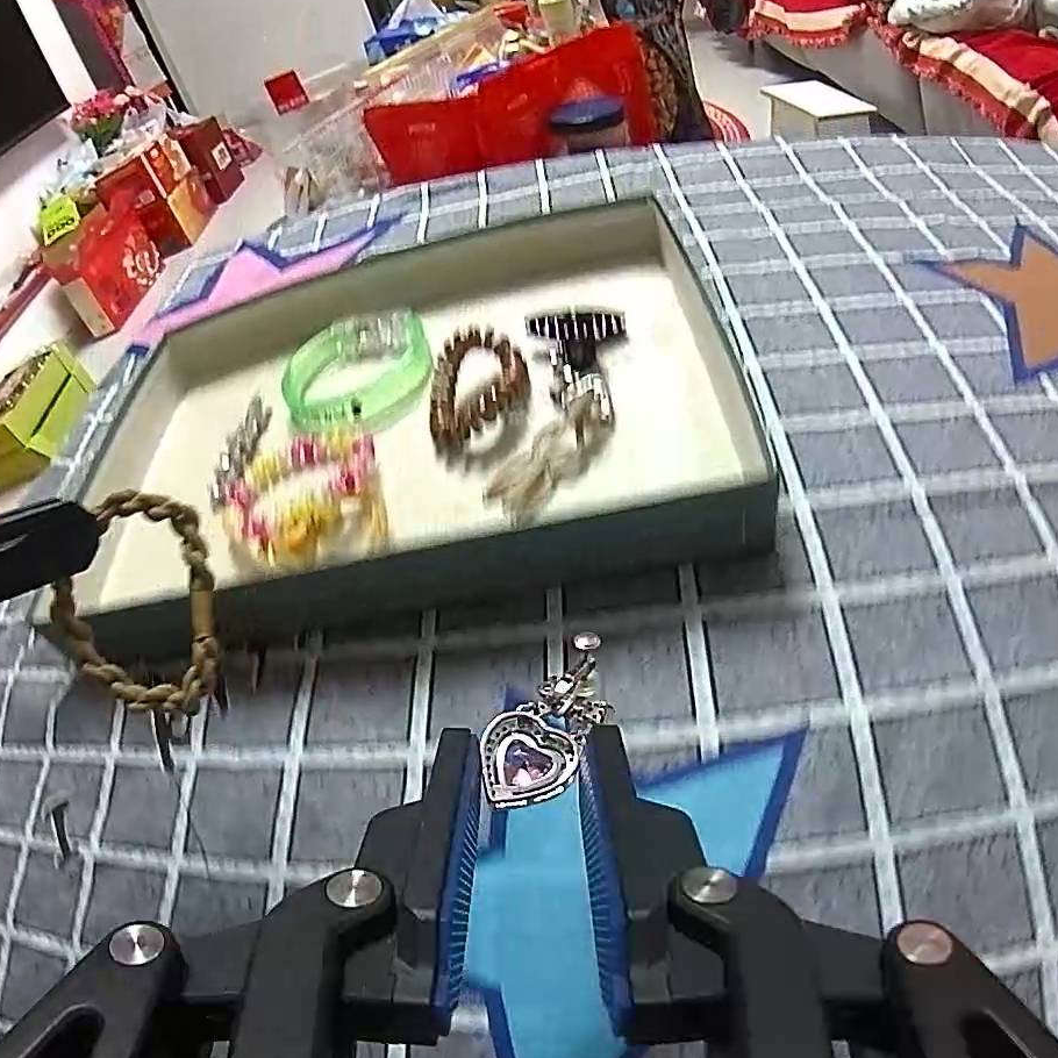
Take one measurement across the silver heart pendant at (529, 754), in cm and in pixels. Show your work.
True span ≈ 1.8 cm
Opposite edges: (523, 710), (537, 802)
Span in the image = sqrt((537 - 523)^2 + (802 - 710)^2) = 93 px
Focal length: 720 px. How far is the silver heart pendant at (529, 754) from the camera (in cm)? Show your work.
Distance from the camera = focal length * true span / span in the image = 720 * 1.8 / 93 = 13.9 cm
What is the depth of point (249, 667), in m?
0.244
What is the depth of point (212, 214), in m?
2.372
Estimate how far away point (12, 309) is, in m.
1.602
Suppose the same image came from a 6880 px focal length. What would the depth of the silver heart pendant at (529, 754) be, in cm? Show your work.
Distance from the camera = focal length * true span / span in the image = 6880 * 1.8 / 93 = 133.2 cm
